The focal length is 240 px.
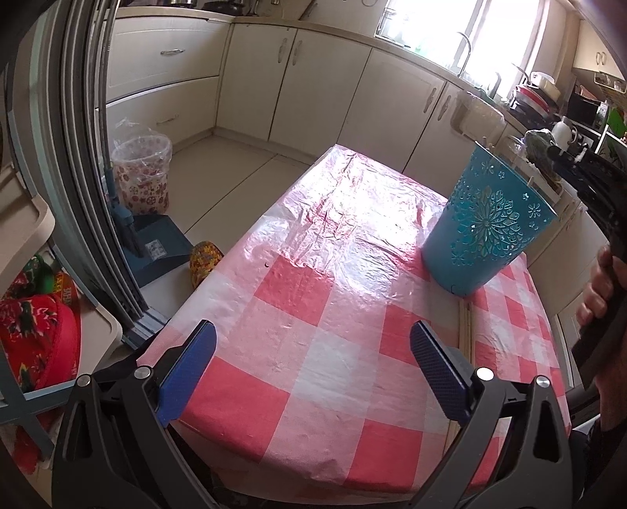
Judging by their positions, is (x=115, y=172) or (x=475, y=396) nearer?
(x=475, y=396)

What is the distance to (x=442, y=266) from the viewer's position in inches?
10.02

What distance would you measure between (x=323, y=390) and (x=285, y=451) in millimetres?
51

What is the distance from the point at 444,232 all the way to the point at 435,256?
3.1 centimetres

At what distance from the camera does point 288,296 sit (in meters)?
0.19

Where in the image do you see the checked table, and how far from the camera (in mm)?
(313, 372), 153 mm

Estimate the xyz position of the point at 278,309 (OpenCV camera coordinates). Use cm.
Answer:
(-2.6, 4.2, 18.0)

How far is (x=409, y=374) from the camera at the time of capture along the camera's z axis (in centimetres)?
17.0

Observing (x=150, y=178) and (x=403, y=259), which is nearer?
(x=403, y=259)

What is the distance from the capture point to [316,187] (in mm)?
311

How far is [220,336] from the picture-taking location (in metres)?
0.15

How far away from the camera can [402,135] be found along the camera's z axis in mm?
1013

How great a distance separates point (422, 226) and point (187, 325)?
1.091 ft

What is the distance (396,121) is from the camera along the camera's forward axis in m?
0.98

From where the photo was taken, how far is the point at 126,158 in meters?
0.60

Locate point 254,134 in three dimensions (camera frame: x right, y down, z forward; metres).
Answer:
(-0.324, -0.681, 1.228)

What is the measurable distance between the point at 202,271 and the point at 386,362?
52.5 centimetres

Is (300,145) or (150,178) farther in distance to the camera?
(300,145)
